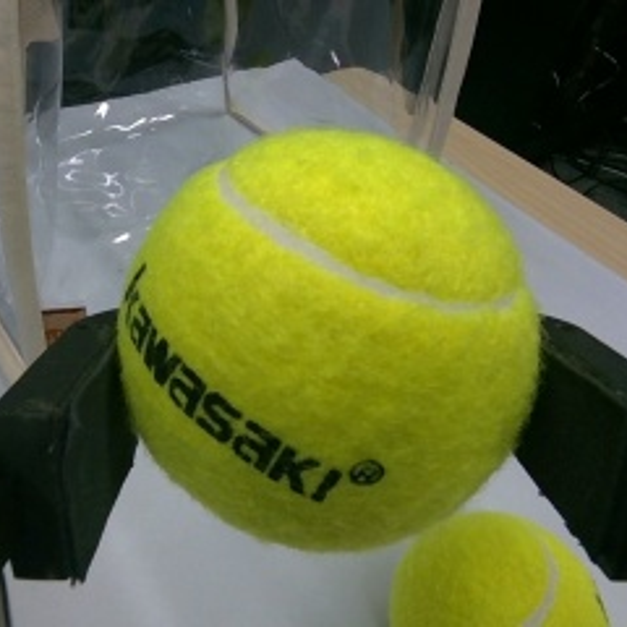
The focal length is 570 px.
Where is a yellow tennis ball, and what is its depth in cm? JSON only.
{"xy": [489, 573], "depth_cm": 16.5}
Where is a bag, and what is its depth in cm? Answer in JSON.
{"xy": [77, 97], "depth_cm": 44.5}
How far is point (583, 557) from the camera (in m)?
0.233
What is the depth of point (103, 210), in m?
0.364
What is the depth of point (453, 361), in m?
0.064
